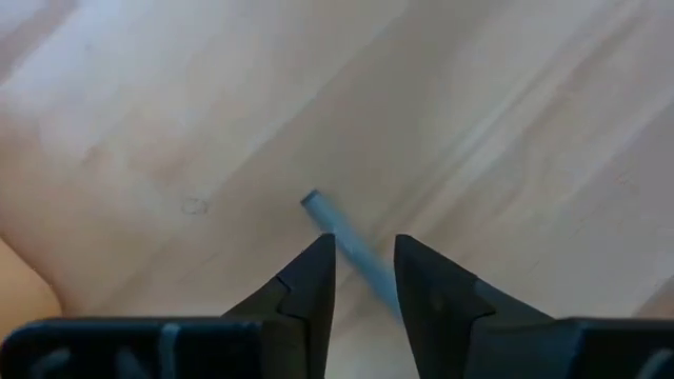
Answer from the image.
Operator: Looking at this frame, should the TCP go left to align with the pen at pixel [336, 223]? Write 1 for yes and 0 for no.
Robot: 1
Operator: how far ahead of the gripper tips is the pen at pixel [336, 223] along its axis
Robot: Around 1.7 centimeters.
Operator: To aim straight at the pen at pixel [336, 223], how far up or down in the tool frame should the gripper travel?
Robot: 0.2 centimeters up.
